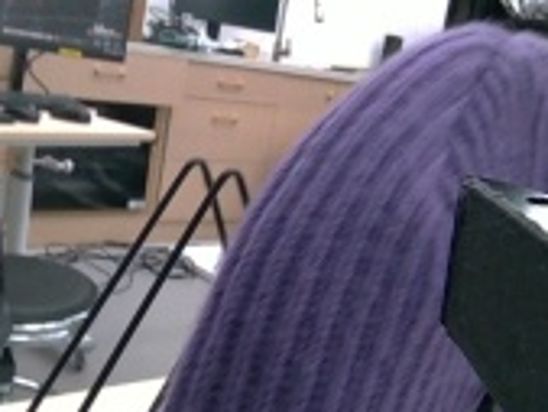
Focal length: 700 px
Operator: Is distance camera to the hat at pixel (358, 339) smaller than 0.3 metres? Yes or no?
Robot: Yes.
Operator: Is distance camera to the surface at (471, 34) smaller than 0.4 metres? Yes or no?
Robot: Yes.
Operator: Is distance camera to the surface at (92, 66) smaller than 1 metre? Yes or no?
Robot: No.
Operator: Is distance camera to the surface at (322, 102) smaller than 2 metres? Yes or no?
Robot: No.
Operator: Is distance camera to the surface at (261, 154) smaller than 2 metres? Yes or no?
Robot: No.
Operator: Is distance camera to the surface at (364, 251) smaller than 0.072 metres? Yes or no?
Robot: No.
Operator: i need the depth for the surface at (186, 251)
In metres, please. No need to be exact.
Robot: 3.0 metres.
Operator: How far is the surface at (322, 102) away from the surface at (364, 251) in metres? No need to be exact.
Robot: 3.4 metres.
